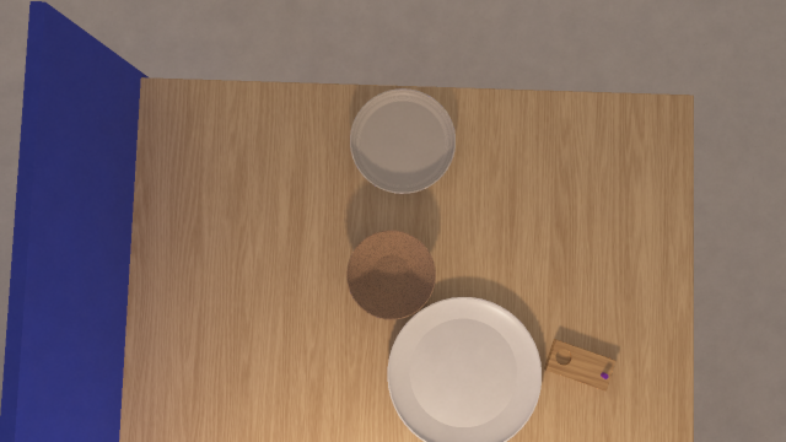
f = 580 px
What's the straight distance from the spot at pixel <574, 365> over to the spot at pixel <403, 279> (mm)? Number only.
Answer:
329
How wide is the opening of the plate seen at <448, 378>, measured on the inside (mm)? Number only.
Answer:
260
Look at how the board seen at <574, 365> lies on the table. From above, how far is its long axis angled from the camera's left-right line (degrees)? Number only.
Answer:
19
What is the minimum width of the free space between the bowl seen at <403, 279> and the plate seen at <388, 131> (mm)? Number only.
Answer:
70
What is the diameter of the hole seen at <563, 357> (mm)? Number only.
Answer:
28
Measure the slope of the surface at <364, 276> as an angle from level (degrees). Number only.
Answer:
38
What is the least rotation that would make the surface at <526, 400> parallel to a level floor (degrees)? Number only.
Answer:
24
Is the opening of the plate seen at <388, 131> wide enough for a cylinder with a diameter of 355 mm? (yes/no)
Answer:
No
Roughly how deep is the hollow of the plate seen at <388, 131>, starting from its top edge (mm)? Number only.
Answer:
17
